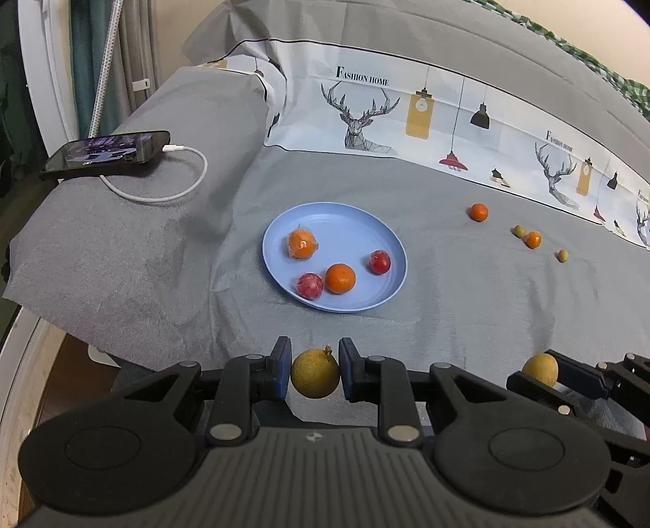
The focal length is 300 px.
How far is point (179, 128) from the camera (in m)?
0.32
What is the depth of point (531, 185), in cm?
66.5
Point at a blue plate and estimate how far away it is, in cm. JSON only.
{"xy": [378, 300], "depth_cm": 37.7}
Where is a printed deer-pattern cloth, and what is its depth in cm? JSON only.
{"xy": [366, 117], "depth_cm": 66.0}
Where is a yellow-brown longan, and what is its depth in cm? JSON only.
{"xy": [314, 373], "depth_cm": 12.1}
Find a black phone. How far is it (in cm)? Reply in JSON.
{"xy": [110, 152], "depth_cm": 25.0}
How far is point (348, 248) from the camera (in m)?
0.43
